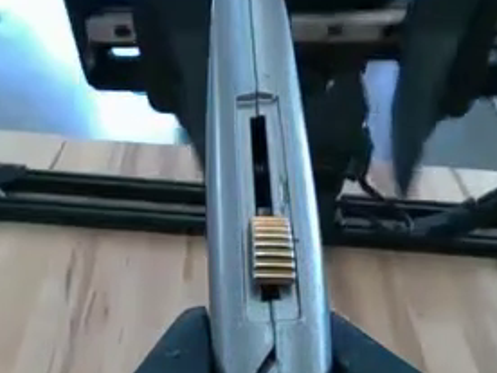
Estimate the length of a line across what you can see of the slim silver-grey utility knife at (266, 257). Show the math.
Actual size ~ 1.8 cm
Opposite edges: (210, 262), (321, 254)
Size in the image = sqrt((321 - 210)**2 + (262 - 254)**2) = 111 px
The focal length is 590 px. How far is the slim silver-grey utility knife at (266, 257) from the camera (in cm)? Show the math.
Depth = focal length * actual size / size in the image = 590 * 1.8 / 111 = 9.6 cm
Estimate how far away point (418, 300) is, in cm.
59.0
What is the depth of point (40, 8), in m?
4.305
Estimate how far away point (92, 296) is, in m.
0.557
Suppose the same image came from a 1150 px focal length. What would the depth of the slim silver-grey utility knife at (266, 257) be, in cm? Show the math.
Depth = focal length * actual size / size in the image = 1150 * 1.8 / 111 = 18.6 cm
